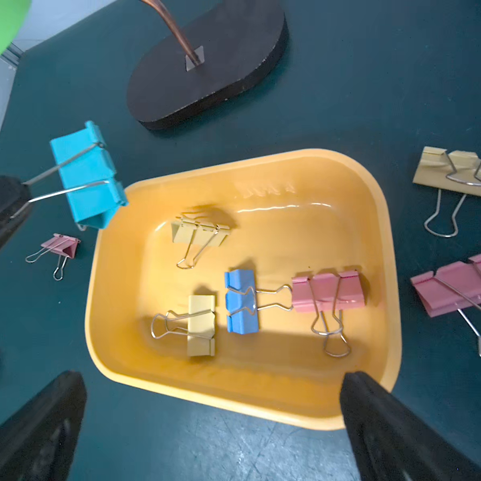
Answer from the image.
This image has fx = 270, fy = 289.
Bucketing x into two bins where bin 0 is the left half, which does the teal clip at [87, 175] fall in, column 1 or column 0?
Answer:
Column 0.
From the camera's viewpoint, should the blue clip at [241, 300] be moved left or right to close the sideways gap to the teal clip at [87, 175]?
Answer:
Left.
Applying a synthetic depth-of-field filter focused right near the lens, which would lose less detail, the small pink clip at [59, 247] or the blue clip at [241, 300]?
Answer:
The blue clip.
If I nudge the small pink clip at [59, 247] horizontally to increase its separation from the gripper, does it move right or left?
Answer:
Left.
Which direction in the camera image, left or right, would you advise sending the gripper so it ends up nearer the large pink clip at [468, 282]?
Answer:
Right.
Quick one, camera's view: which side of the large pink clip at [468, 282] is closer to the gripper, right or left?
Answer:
Left.
